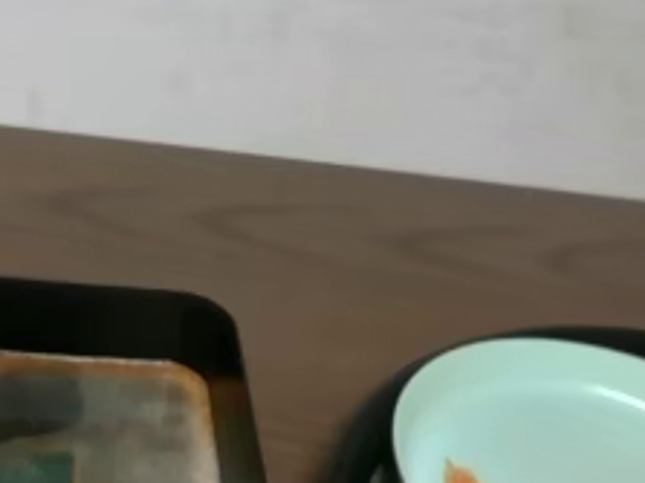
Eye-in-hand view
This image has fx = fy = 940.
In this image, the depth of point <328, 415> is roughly 39.2 cm.
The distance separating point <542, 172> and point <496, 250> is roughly 11.3 cm.
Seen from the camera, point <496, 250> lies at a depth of 56.4 cm.
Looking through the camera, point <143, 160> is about 57.7 cm away.
